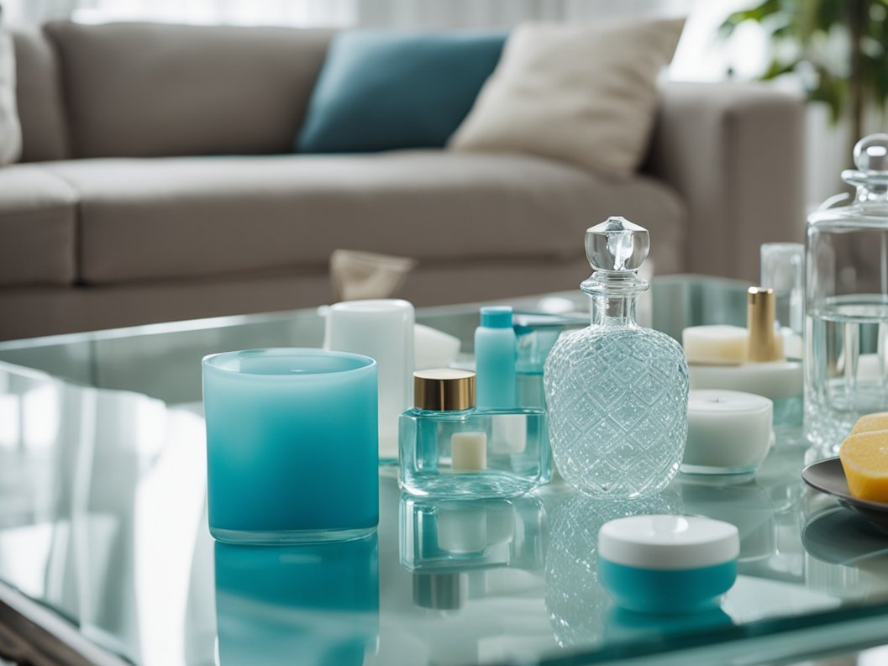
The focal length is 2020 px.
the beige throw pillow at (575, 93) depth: 11.0 ft
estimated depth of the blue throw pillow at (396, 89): 11.5 ft
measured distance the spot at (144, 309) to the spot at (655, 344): 5.0 ft
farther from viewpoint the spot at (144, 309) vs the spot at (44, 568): The spot at (144, 309)
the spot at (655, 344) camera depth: 5.0 ft
